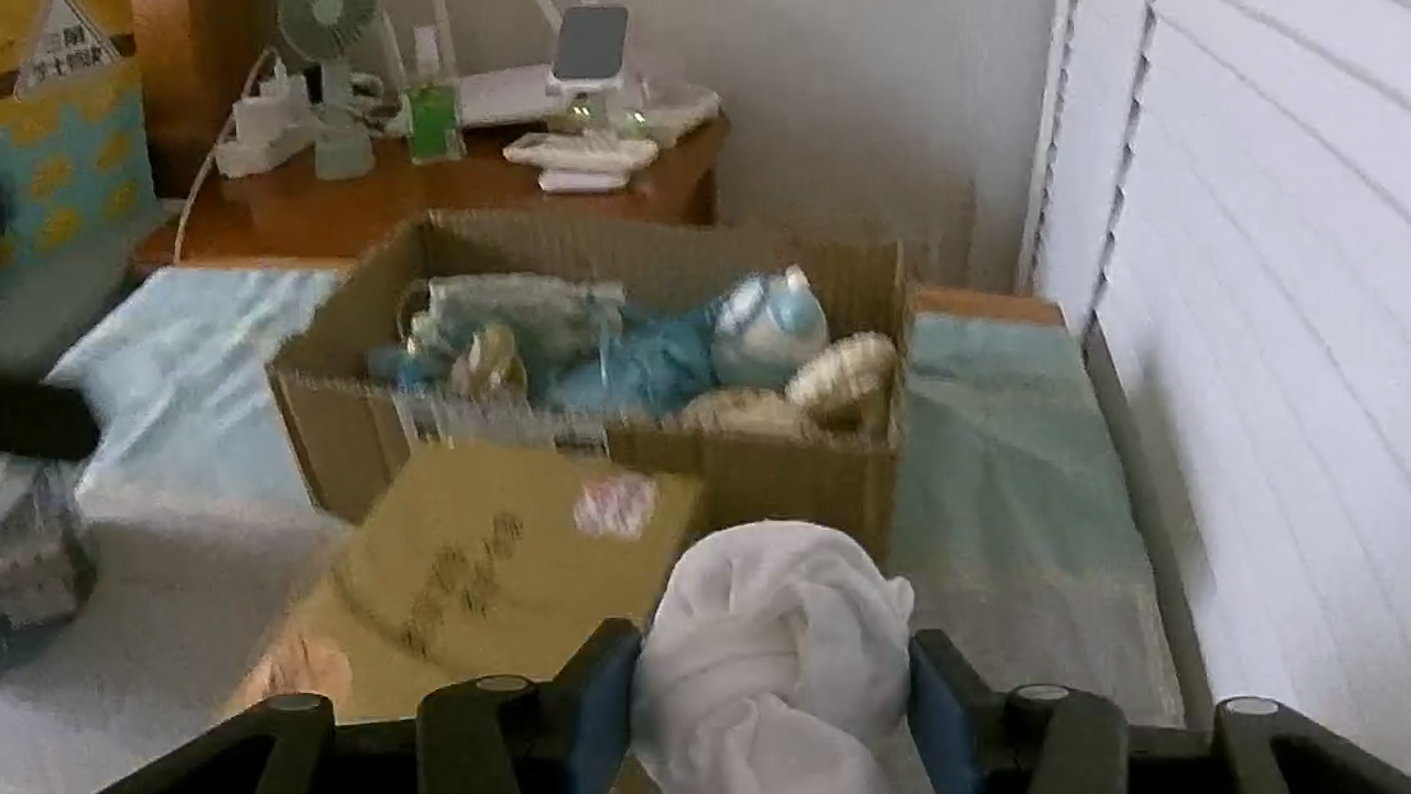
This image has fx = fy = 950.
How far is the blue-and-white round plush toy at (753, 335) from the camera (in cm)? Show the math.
Actual size ≈ 4.6 cm
Edges: (711, 345), (825, 319)
Size in pixels = √((825 - 711)² + (345 - 319)²) = 117 px
Distance = focal length · actual size / size in pixels = 950 · 4.6 / 117 = 37.4 cm
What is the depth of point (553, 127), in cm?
86.5
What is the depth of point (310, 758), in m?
0.075
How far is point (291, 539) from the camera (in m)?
0.333
